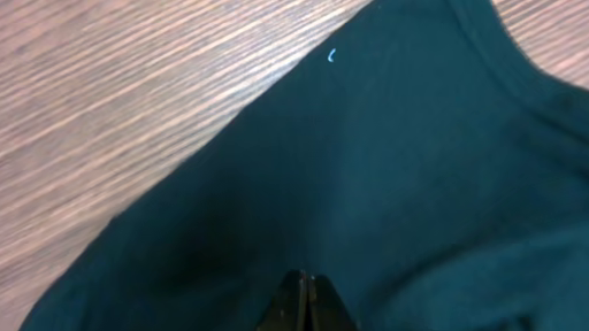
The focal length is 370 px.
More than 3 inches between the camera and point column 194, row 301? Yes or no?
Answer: Yes
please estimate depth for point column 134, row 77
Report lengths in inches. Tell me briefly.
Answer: It's 6.6 inches away.
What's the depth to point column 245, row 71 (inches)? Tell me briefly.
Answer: I'd estimate 6.6 inches.
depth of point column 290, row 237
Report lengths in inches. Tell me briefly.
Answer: 6.2 inches.
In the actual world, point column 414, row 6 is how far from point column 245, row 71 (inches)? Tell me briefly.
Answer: About 3.3 inches apart.
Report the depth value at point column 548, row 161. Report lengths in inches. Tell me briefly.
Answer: It's 6.3 inches away.
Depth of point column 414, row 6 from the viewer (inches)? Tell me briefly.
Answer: 6.7 inches or so.
